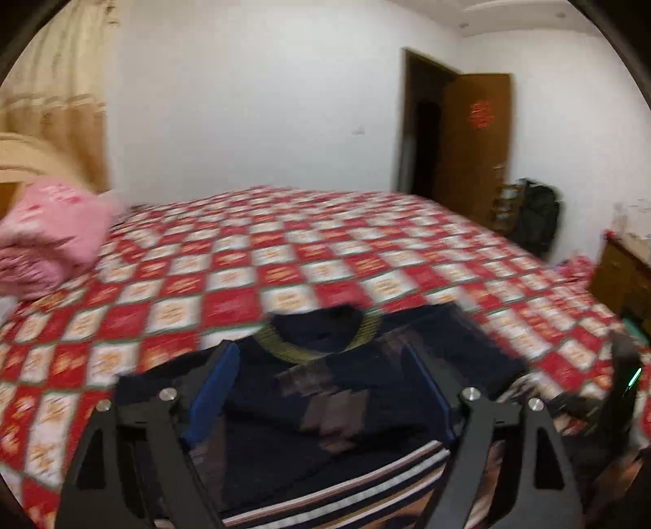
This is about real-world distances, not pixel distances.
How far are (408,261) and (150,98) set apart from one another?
78.00 inches

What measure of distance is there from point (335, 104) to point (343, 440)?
7.363 feet

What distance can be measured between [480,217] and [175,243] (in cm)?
257.8

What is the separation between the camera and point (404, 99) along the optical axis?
1.87 meters

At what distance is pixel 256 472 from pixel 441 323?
0.32 m

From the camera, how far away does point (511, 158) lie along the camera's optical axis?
1652mm

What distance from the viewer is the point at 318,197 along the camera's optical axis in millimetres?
1156

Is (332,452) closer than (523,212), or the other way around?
(332,452)

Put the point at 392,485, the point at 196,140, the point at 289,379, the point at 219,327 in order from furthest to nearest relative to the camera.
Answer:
the point at 196,140
the point at 219,327
the point at 289,379
the point at 392,485

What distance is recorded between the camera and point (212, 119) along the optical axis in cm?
145.1

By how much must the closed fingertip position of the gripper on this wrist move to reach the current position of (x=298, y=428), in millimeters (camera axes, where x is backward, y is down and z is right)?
(-75, 110, -19)

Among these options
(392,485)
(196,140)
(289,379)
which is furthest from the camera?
(196,140)

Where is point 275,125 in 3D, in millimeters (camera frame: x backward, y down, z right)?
(-1679, -1191, -340)

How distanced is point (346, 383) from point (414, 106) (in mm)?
4525

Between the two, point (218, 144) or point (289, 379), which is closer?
point (289, 379)

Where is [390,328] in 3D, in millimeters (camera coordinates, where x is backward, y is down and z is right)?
(-352, 76, 107)

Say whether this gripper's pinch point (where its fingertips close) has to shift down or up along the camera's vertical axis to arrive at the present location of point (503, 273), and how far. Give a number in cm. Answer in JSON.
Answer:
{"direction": "up", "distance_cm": 4.5}

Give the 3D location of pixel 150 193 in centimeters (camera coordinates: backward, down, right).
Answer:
(-150.1, -64.0, -127.6)

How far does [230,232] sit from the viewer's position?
69.0 cm

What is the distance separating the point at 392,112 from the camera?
6.320ft

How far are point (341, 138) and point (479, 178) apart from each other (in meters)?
1.46

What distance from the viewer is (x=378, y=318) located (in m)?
0.37

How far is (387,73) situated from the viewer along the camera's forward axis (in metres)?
1.69

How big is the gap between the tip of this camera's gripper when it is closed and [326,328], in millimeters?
226

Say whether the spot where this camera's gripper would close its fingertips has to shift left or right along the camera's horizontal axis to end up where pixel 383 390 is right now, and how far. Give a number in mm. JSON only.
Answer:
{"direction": "right", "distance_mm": 73}

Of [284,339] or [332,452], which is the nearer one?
[332,452]

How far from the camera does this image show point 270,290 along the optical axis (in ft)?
1.44
